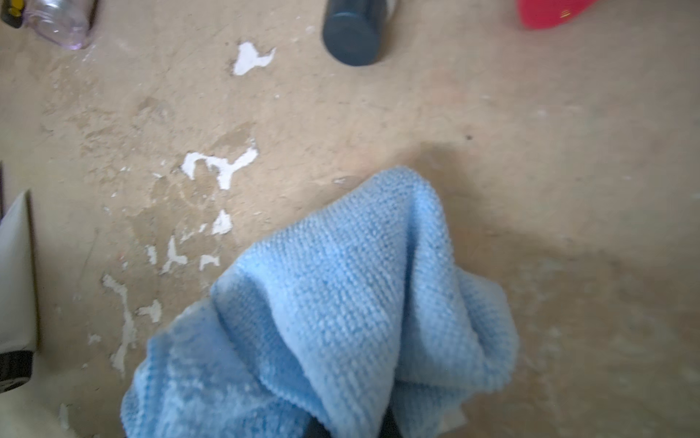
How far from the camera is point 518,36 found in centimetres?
10.3

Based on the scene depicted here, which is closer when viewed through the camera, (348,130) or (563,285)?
(563,285)

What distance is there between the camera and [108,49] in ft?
0.705

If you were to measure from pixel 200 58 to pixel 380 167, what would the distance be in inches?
6.06

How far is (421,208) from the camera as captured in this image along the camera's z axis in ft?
0.290

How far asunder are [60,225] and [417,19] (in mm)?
313

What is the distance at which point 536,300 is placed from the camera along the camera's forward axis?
9.2 cm

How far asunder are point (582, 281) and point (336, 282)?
0.290 feet

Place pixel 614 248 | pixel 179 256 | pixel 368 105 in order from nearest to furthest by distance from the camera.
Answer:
pixel 614 248 < pixel 368 105 < pixel 179 256

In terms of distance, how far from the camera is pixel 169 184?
16.8cm

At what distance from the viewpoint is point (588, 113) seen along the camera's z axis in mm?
93

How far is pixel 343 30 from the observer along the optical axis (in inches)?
4.06

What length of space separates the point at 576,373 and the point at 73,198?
0.345 m

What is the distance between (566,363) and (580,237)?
42 millimetres

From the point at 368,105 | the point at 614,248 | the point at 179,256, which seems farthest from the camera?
the point at 179,256

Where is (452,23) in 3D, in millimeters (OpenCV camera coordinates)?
(47, -84, 114)

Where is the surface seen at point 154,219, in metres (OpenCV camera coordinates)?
(-0.136, 0.000, 0.170)

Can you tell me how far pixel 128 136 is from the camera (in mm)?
190

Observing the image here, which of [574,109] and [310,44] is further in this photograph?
[310,44]

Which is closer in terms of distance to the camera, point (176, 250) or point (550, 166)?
point (550, 166)

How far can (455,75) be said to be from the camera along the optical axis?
111mm

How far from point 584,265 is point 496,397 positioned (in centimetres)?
5.6

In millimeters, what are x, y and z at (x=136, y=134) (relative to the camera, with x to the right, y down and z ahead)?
(-164, -61, 187)
